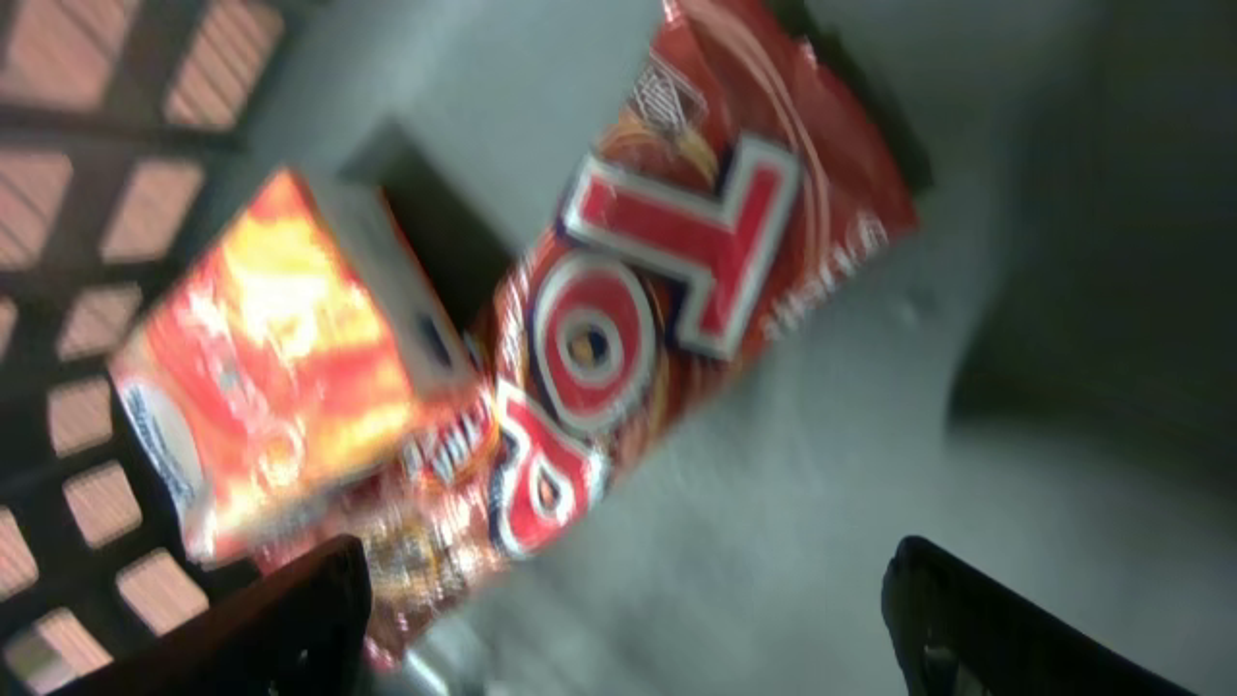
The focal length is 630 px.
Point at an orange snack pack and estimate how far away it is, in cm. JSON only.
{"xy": [290, 364], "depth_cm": 11.6}
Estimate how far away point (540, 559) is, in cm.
14.8
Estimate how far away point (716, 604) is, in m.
0.13
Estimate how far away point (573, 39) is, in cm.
11.5
